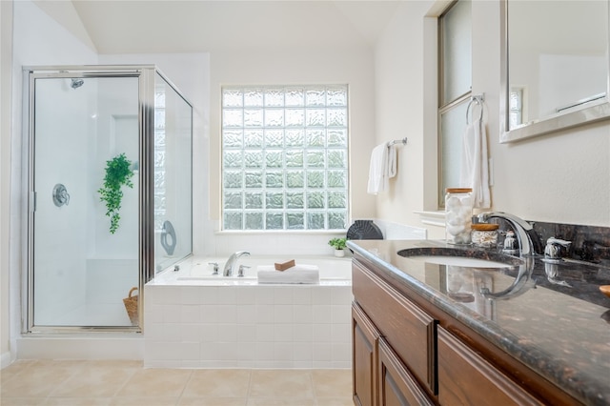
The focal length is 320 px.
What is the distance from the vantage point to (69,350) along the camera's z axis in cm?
215

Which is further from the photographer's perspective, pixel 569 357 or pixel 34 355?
pixel 34 355

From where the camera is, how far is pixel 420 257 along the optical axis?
45.8 inches

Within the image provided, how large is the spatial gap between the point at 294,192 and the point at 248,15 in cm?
169

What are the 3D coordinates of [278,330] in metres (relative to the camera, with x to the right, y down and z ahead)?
(-0.16, 0.80, 2.02)

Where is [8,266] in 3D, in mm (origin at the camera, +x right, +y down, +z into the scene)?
(-1953, 417, 2115)

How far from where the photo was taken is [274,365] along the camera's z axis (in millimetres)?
2006

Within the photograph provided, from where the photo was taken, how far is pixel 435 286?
2.17 ft

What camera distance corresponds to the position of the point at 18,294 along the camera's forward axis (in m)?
2.18

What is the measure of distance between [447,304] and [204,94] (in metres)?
3.14

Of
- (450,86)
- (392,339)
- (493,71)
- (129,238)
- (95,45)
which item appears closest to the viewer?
(392,339)

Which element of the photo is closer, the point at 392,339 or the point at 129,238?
the point at 392,339

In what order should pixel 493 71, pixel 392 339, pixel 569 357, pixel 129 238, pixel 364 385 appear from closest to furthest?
pixel 569 357, pixel 392 339, pixel 364 385, pixel 493 71, pixel 129 238

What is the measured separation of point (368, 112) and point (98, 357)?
2.96 m

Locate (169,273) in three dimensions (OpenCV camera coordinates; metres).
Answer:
(-1.02, 0.53, 2.41)

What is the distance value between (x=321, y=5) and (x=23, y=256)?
3.09 meters

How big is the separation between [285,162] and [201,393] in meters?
2.13

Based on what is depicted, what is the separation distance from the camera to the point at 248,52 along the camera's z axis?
10.4 feet

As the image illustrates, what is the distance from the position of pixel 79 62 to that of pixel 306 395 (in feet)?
10.7

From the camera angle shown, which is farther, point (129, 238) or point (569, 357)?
point (129, 238)

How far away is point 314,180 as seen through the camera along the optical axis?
3264 millimetres

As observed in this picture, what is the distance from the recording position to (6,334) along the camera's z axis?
6.87ft

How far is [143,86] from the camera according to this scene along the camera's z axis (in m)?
2.28
